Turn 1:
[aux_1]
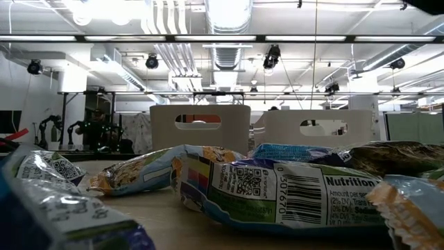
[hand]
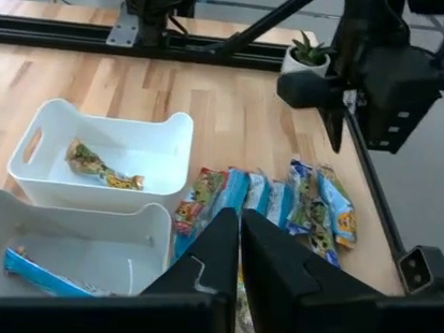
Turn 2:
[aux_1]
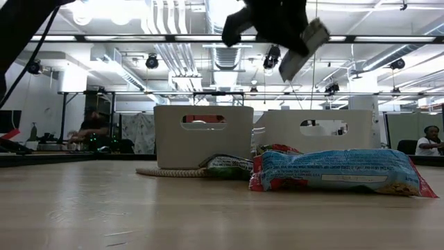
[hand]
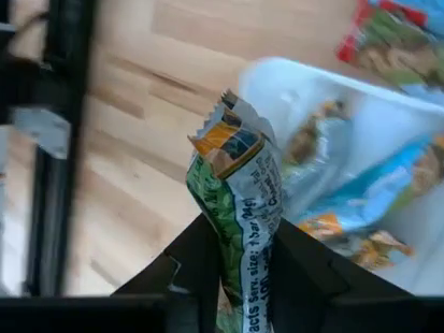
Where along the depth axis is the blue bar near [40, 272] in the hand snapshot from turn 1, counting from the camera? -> Roughly 32.9cm
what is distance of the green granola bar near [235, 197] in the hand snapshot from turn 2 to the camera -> Roughly 8.1cm
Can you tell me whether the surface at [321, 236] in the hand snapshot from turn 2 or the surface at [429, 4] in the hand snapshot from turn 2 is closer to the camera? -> The surface at [429, 4] in the hand snapshot from turn 2
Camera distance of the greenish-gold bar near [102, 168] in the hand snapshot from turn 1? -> Roughly 43.6cm
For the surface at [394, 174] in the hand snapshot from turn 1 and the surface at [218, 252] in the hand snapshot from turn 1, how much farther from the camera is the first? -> Roughly 165.3cm
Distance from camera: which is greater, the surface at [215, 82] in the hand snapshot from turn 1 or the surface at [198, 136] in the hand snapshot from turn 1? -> The surface at [215, 82] in the hand snapshot from turn 1
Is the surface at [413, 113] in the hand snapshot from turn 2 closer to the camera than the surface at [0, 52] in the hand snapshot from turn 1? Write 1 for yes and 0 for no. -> 1
